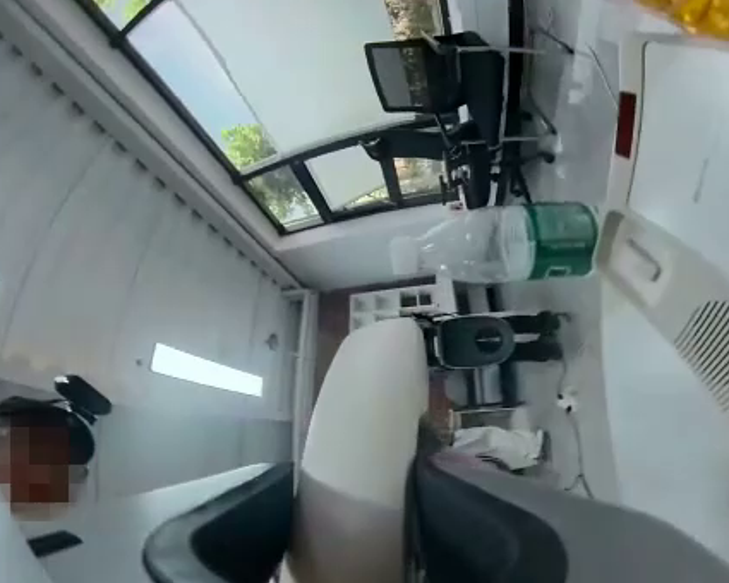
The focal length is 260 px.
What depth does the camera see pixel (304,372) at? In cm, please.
Around 319.7 centimetres.
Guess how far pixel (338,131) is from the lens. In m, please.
About 2.167 metres from the camera.
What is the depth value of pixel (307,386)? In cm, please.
The camera is 321.3 centimetres from pixel (307,386).
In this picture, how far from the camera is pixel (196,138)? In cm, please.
198.5 centimetres, roughly.
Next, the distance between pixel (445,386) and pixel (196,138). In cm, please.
I get 367.8 centimetres.
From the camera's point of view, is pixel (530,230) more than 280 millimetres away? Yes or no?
no
